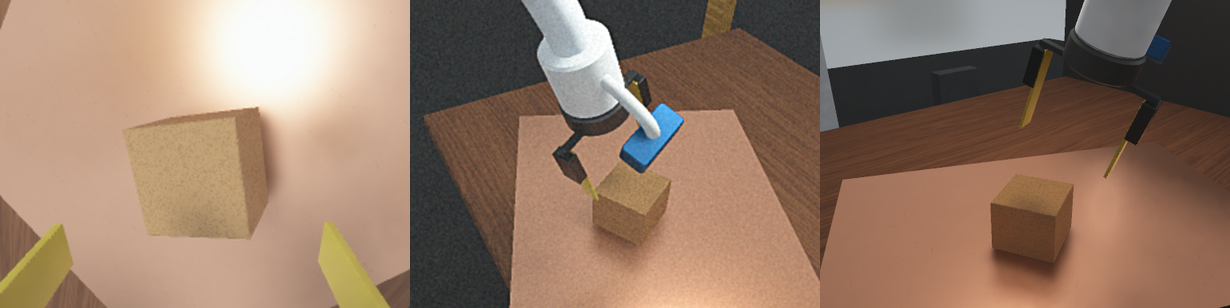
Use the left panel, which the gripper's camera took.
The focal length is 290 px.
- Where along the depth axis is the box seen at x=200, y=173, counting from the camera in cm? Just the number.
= 19.5
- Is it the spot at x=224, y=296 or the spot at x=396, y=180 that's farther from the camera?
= spot at x=224, y=296
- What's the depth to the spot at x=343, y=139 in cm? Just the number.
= 21.9
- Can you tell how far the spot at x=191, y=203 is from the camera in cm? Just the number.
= 20.3
